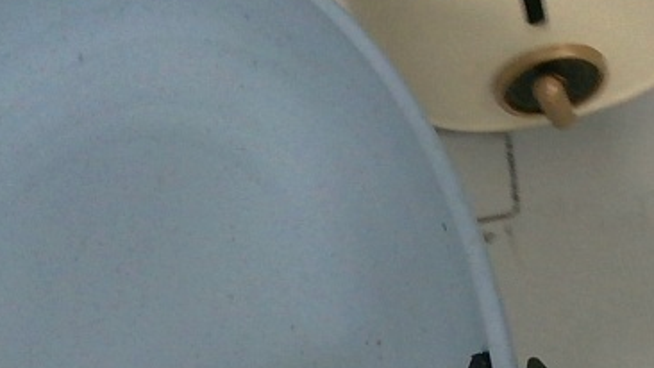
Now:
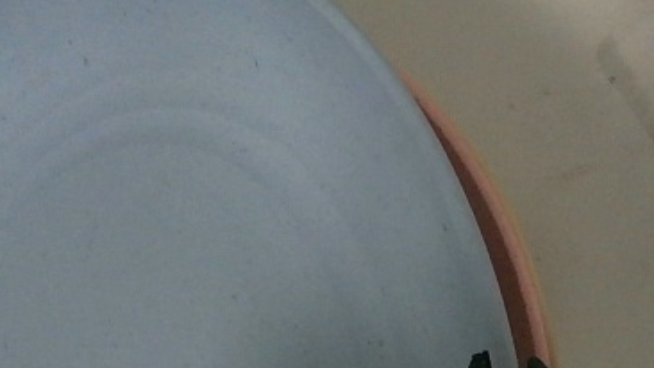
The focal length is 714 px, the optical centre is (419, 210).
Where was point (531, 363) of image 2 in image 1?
on the gripper
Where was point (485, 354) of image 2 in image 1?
on the gripper
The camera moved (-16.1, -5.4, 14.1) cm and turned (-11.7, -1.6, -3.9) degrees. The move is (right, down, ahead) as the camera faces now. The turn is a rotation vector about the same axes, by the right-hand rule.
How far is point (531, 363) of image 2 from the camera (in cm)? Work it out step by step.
In image 1: it moves with the camera, so can't triangulate
Depth by eye ≈ 9.4 cm
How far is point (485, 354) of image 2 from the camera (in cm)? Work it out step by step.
In image 1: it moves with the camera, so can't triangulate
Depth by eye ≈ 9.5 cm
